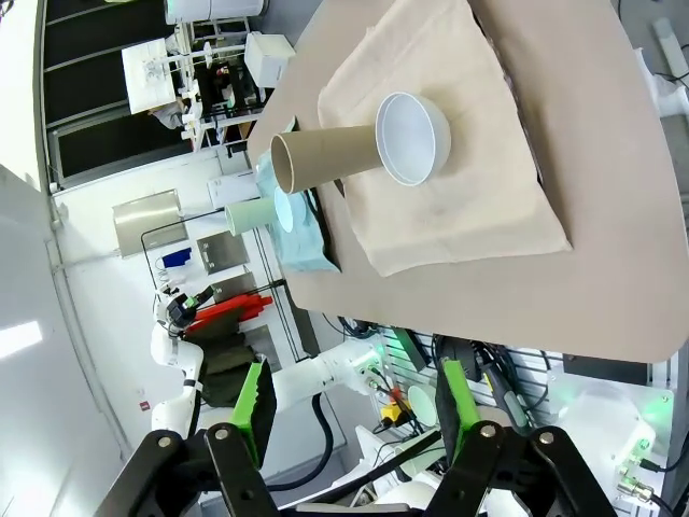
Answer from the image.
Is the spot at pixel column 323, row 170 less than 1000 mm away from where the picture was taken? Yes
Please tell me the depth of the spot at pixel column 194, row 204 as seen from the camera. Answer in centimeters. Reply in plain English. Measured from the camera, the spot at pixel column 194, row 204 is 382.4 cm away.
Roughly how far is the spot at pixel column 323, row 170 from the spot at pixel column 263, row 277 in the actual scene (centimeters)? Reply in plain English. The distance of the spot at pixel column 323, row 170 from the spot at pixel column 263, row 277 is about 367.2 cm.
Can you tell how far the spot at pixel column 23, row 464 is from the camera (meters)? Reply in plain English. The spot at pixel column 23, row 464 appears at a camera distance of 1.969 m.
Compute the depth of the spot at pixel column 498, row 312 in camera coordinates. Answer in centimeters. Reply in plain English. The spot at pixel column 498, row 312 sits 52.5 cm from the camera.
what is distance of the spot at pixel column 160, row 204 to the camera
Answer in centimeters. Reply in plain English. In camera coordinates, the spot at pixel column 160, row 204 has a depth of 370.7 cm.
